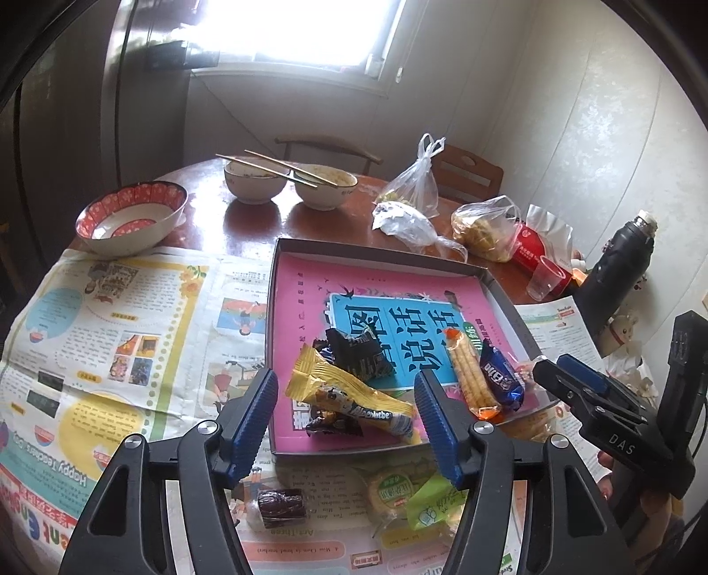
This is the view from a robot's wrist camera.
**What depth does the camera see the point at 313,142 at, in centimetres? A rough figure will do. Format: JSON**
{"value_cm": 108}

**distance from camera to the point at 162,187, in centimetres? A rough figure will do. Format: JSON**
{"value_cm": 31}

**What is the depth value of the point at 295,115, in centimetres? A rough figure will do. Format: JSON**
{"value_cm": 99}

**Work out how far the point at 544,274 is from the camera's viewpoint. In centimetres, please. A rough figure will do. Format: JSON**
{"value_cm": 42}

**Estimate depth: the point at 357,493. In centimetres, please. A rough figure will do. Format: JSON**
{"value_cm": 16}

